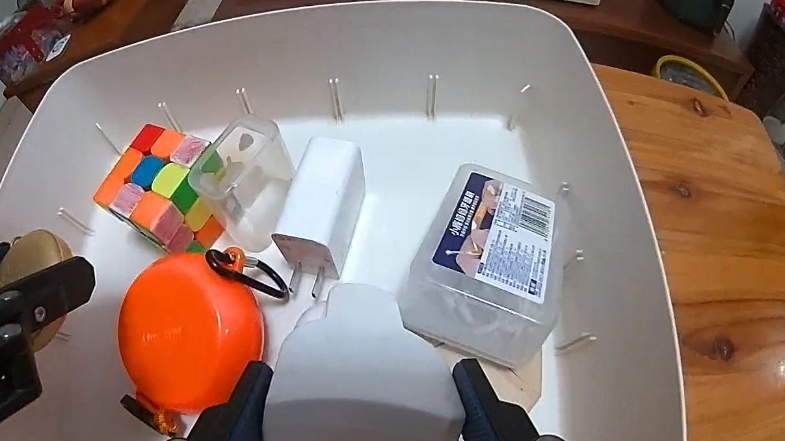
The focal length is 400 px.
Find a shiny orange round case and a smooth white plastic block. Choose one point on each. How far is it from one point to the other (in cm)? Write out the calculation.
Shiny orange round case: at (189, 333), depth ≈ 15.5 cm
Smooth white plastic block: at (358, 378), depth ≈ 9.9 cm
Offset across the image ≈ 7.2 cm
Depth offset = 15.5 − 9.9 = 5.6 cm
Total distance = √(offset across the image² + depth offset²) = √(7.2² + 5.6²) = 9.1 cm
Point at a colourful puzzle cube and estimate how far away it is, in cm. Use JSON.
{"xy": [157, 190], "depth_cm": 17.4}
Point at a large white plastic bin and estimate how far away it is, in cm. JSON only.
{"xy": [638, 222], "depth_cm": 11.9}
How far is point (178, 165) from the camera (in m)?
0.179
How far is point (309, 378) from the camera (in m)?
0.099
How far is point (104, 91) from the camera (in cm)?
20.9
